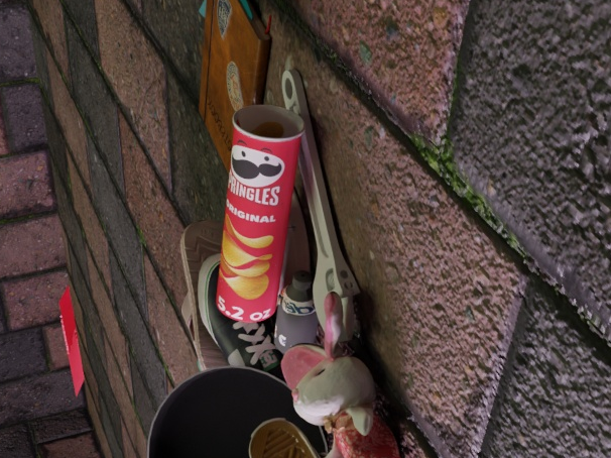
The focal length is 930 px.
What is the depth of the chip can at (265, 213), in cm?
94.9
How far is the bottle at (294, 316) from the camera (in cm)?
100.3
